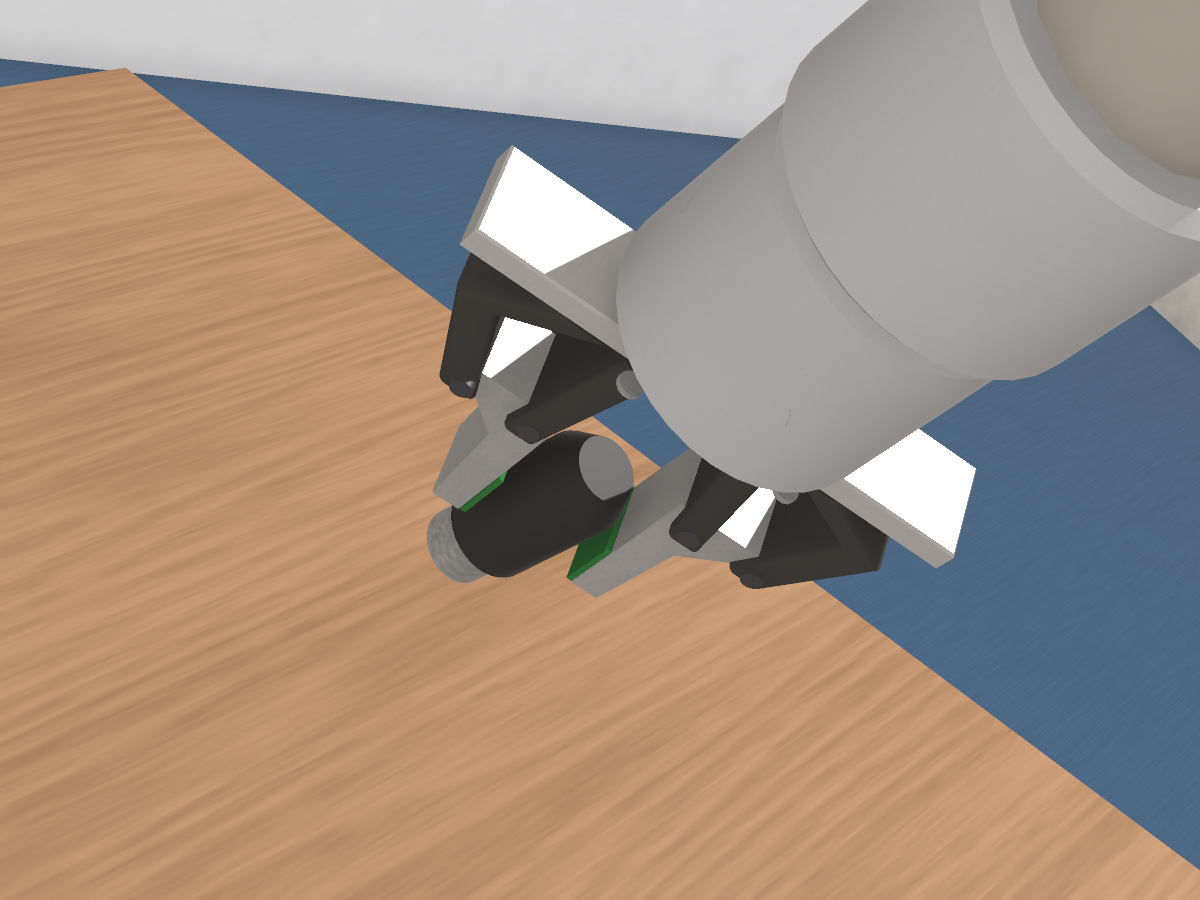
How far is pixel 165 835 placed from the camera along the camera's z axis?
587mm

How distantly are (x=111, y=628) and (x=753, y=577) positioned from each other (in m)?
0.196

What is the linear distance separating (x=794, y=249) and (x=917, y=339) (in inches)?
0.97

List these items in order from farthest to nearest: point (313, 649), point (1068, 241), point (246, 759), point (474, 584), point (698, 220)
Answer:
1. point (474, 584)
2. point (313, 649)
3. point (246, 759)
4. point (698, 220)
5. point (1068, 241)

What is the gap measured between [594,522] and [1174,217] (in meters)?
0.160

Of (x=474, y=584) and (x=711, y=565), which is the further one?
(x=711, y=565)

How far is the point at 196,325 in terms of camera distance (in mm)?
774

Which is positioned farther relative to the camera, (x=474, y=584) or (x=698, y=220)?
(x=474, y=584)

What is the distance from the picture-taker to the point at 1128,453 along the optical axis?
3.008m

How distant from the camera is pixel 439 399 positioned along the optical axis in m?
0.797

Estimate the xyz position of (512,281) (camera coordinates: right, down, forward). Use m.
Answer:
(-0.015, -0.029, 0.473)

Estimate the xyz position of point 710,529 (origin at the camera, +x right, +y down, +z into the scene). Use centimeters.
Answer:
(2.0, 1.5, 50.2)

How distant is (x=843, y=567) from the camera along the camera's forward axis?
50.1cm

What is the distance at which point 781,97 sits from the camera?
3299mm

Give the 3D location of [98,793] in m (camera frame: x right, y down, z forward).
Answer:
(-0.109, 0.074, 0.590)

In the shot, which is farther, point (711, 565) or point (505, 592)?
point (711, 565)

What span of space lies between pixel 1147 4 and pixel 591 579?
7.67 inches

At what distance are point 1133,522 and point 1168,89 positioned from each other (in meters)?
2.536

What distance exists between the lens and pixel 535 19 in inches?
118.13

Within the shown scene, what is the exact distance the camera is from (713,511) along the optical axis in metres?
0.497

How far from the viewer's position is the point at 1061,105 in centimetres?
38.1

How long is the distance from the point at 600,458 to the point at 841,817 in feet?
0.717

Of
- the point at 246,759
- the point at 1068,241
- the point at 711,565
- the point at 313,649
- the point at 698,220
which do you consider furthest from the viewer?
the point at 711,565
